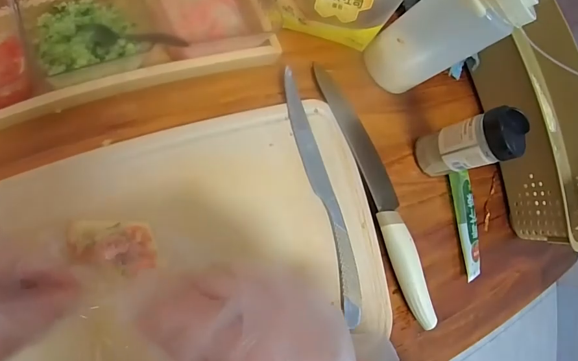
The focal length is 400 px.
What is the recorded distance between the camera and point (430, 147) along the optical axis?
1.236 ft

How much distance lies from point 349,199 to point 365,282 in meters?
0.072

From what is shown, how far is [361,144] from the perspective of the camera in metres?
0.371

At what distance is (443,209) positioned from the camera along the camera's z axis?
0.406 metres

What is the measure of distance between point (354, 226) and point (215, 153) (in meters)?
0.133

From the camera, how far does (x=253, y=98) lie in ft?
1.104

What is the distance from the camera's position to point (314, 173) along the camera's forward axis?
33.6 cm

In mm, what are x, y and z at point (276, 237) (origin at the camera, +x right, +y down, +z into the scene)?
(-10, 44, 311)

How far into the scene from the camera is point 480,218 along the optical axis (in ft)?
1.417

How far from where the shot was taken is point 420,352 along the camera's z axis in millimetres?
364

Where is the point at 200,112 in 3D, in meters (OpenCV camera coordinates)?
(-0.068, -0.055, 0.313)

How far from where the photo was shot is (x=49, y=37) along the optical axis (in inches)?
9.87

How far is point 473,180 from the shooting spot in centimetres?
43.7

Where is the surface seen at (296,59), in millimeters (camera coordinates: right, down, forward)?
(13, -111, 360)
